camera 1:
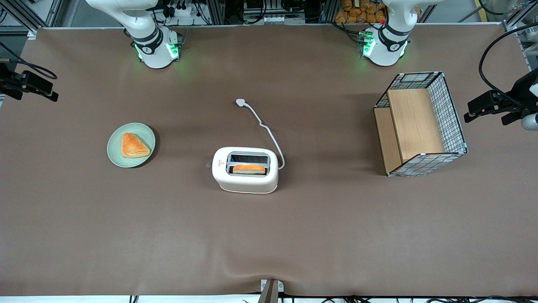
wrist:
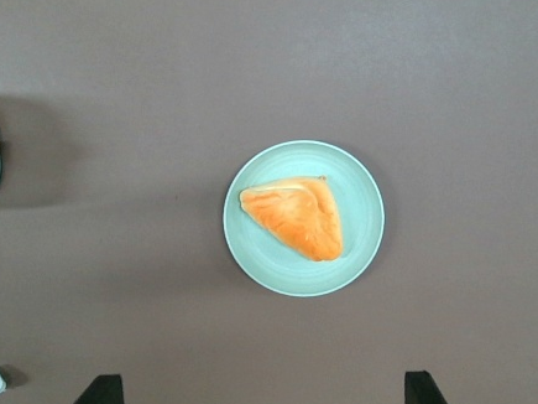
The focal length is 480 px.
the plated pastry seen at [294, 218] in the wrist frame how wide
9.8 centimeters
